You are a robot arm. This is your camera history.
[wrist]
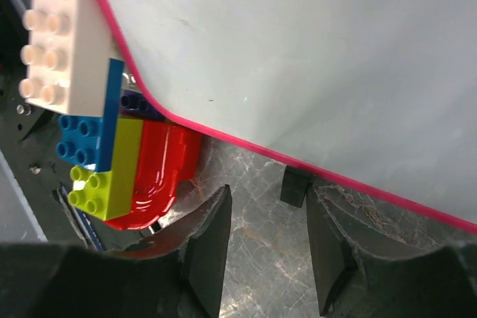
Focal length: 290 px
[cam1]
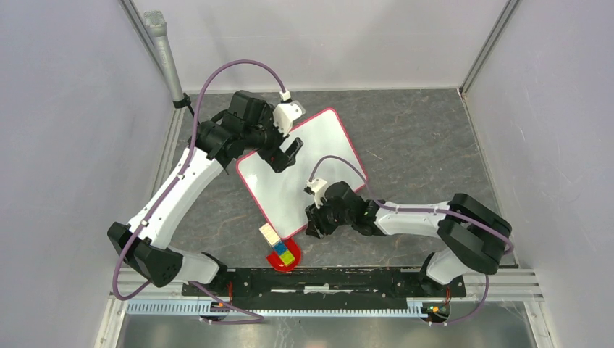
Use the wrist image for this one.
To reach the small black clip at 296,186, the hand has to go right.
